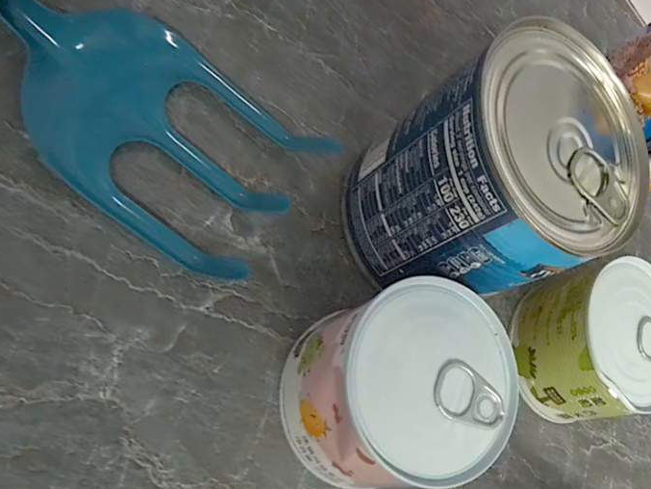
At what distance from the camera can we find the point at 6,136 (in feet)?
0.895

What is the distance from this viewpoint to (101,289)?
0.270 m

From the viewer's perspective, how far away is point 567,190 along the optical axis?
0.230 m

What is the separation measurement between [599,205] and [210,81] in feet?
0.540

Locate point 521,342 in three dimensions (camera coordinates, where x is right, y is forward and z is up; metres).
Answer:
(0.101, 0.326, -0.047)

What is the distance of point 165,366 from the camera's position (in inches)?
10.65

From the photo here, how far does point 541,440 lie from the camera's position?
0.327m

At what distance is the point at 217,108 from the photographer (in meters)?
0.306

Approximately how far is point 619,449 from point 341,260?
0.196 meters

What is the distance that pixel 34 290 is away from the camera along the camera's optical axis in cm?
26.2

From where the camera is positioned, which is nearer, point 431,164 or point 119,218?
point 431,164

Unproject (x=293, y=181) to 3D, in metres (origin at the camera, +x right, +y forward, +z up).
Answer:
(-0.010, 0.311, 0.025)

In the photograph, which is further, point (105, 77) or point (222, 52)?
point (222, 52)

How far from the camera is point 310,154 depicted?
0.317 metres

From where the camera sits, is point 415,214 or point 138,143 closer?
point 415,214

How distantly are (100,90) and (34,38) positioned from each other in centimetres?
2.3

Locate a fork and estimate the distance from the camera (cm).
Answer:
(137, 130), 28.4 cm

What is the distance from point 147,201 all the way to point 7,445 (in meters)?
0.091
